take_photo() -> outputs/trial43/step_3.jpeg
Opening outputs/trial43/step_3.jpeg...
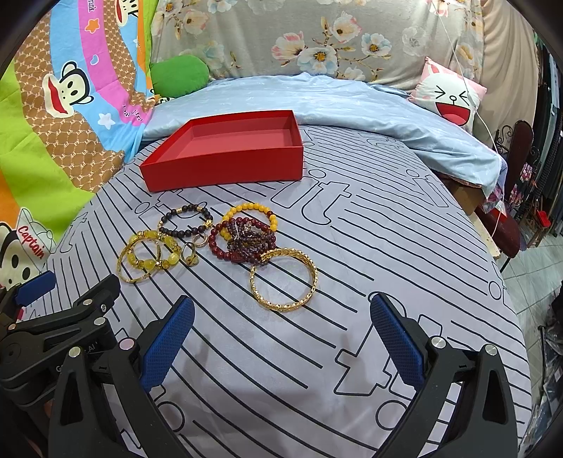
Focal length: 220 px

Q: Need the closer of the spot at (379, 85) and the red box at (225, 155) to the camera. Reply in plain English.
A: Out of the spot at (379, 85) and the red box at (225, 155), closest to the camera is the red box at (225, 155).
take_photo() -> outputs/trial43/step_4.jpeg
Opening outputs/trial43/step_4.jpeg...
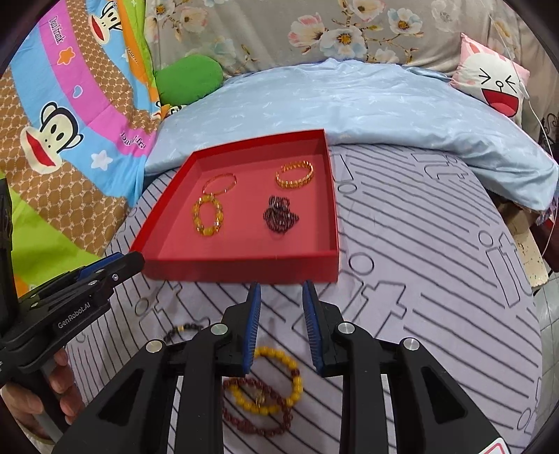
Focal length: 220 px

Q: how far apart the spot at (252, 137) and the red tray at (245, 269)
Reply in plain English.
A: The vector from the spot at (252, 137) to the red tray at (245, 269) has a length of 0.277m.
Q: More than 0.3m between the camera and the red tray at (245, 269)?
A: nope
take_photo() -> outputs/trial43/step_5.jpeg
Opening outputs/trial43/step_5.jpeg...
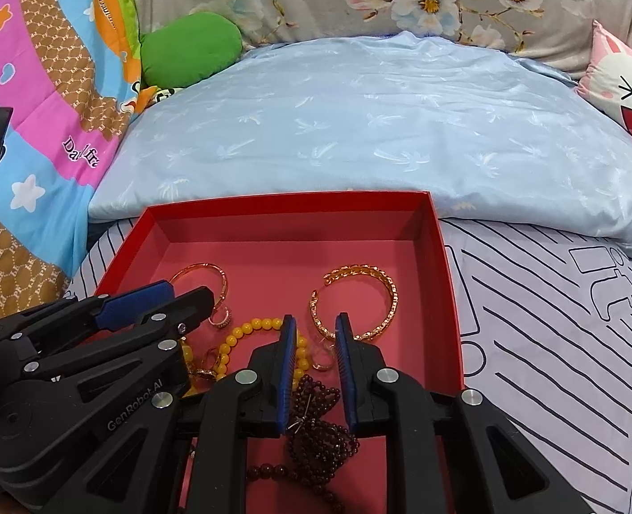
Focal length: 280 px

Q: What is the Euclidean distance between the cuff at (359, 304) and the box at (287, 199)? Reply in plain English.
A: The distance from the cuff at (359, 304) to the box at (287, 199) is 0.089m.
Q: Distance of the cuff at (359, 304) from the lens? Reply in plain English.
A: The distance between the lens and the cuff at (359, 304) is 0.182m.
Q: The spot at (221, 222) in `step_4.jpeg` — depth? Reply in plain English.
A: The spot at (221, 222) in `step_4.jpeg` is at a depth of 0.285m.
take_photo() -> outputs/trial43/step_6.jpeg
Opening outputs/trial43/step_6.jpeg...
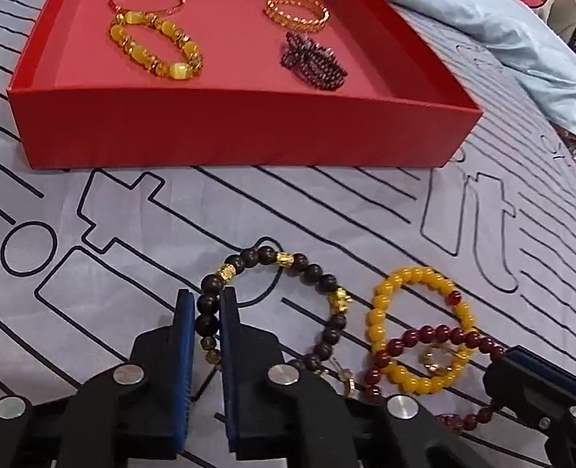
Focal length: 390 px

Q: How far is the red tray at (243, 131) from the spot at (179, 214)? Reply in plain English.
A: The red tray at (243, 131) and the spot at (179, 214) are 0.046m apart.
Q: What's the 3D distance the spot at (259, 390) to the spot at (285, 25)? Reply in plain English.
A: Between the spot at (259, 390) and the spot at (285, 25), the distance is 0.286m.
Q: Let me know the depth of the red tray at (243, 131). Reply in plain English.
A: The red tray at (243, 131) has a depth from the camera of 0.165m.
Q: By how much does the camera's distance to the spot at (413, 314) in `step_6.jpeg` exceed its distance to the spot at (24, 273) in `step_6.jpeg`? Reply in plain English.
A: With the spot at (24, 273) in `step_6.jpeg` set to zero depth, the spot at (413, 314) in `step_6.jpeg` sits at 0.051m.
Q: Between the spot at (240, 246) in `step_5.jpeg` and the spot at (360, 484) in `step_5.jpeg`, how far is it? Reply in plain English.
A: From the spot at (360, 484) in `step_5.jpeg` to the spot at (240, 246) in `step_5.jpeg` it is 0.200m.
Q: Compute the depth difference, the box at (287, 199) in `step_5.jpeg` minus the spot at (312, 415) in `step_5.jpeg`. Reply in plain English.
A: The depth offset of the box at (287, 199) in `step_5.jpeg` relative to the spot at (312, 415) in `step_5.jpeg` is 0.068m.
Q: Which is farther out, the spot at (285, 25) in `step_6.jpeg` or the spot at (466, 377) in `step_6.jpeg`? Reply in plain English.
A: Between the spot at (466, 377) in `step_6.jpeg` and the spot at (285, 25) in `step_6.jpeg`, the one that lies farther from the camera is the spot at (285, 25) in `step_6.jpeg`.
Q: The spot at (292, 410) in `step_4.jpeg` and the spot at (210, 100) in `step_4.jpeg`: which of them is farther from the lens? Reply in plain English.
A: Checking the spot at (292, 410) in `step_4.jpeg` against the spot at (210, 100) in `step_4.jpeg`, the farther from the camera turns out to be the spot at (210, 100) in `step_4.jpeg`.
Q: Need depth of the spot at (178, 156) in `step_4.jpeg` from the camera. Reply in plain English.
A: Along the camera's viewing axis, the spot at (178, 156) in `step_4.jpeg` is 0.404m out.
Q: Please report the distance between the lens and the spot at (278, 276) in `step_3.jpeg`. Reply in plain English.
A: The spot at (278, 276) in `step_3.jpeg` has a depth from the camera of 0.193m.
